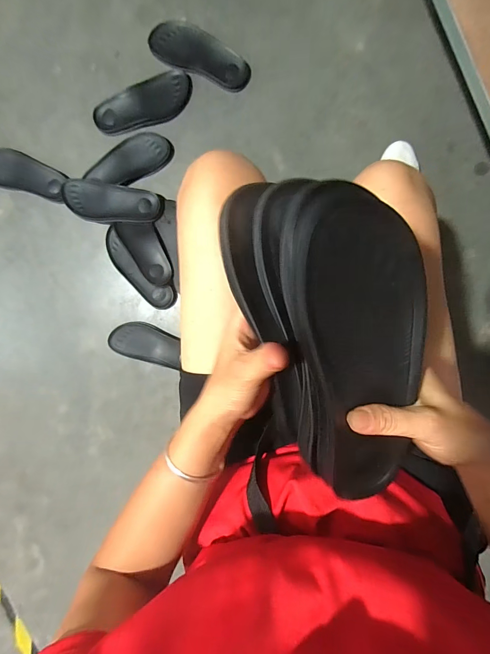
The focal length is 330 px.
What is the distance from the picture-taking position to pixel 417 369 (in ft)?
0.80

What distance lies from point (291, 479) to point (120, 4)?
1.01 metres

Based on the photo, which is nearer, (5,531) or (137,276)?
(137,276)

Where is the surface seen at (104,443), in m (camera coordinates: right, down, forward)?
(-0.371, 0.307, 0.878)

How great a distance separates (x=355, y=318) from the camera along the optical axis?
223 mm

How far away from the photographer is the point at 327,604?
22.4 centimetres

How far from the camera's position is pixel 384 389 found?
24.4cm

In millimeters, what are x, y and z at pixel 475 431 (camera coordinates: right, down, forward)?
(173, 78, 249)

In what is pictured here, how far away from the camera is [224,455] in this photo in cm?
32.2

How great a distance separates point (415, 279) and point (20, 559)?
4.037 ft

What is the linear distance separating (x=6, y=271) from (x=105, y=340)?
30.9 cm

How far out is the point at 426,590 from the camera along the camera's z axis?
22.5cm

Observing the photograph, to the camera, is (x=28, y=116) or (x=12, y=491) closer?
(x=28, y=116)

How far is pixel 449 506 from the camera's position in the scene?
35.7 cm

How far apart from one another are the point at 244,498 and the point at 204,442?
88mm

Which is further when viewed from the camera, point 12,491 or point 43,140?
point 12,491

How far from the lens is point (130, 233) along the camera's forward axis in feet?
2.53

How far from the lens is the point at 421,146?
2.482 ft

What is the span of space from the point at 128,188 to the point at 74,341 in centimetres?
40.6

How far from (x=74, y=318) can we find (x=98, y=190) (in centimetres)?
32.4

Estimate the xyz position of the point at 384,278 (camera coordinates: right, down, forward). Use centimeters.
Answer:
(9.4, -3.3, 22.2)

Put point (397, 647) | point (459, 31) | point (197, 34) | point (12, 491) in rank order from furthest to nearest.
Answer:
point (12, 491) → point (197, 34) → point (459, 31) → point (397, 647)

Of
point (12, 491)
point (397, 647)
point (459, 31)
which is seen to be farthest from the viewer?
point (12, 491)
